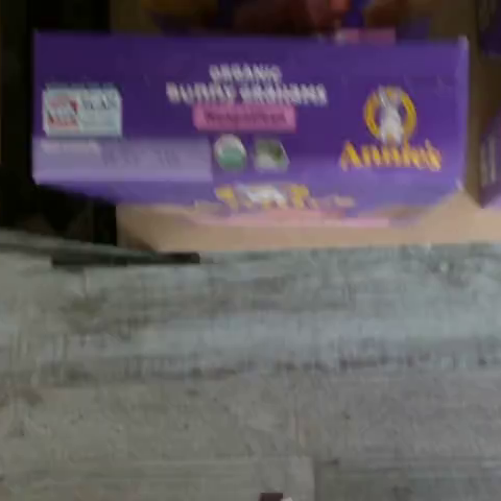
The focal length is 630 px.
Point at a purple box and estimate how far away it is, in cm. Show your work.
Pixel: (237, 125)
Opposite edges: (35, 125), (466, 129)
Size in the image = sqrt((466 - 35)^2 + (129 - 125)^2) = 431 px
True size ≈ 13.5 cm
Depth = focal length * true size / size in the image = 630 * 13.5 / 431 = 19.7 cm
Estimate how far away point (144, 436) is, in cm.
47.0
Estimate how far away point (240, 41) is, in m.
0.197
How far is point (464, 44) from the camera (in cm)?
19.7
